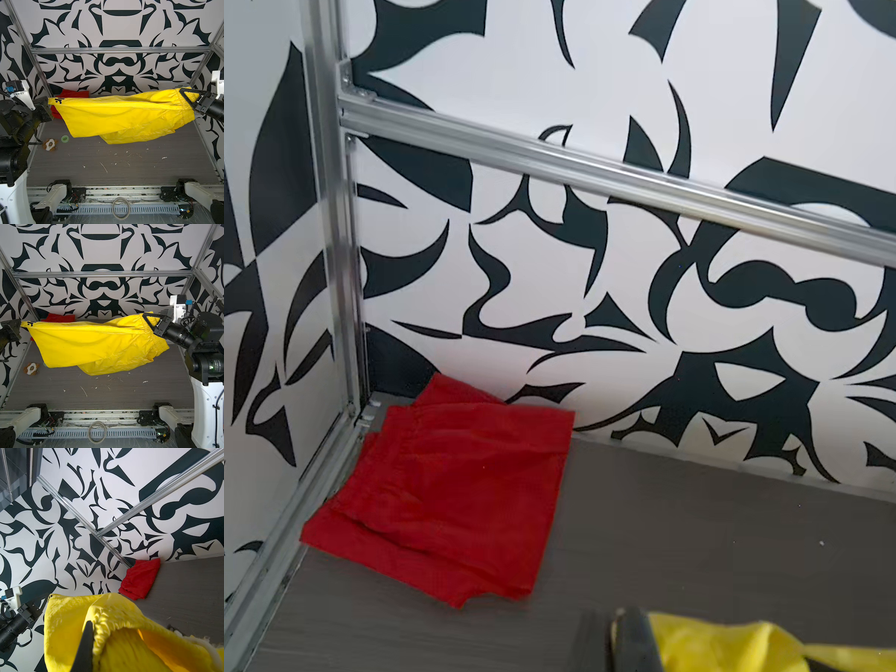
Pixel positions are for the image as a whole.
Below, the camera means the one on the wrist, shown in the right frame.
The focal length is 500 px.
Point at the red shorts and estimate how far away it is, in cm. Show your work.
Location: (447, 500)
Endpoints: (356, 463), (552, 522)
Span in the image = sqrt((552 - 356)^2 + (522 - 463)^2) = 205 px
Actual span: about 26.2 cm
Depth = focal length * actual span / span in the image = 500 * 26.2 / 205 = 63.9 cm
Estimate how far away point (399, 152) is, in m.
0.604
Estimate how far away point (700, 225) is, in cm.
65.2
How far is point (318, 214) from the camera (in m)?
0.612
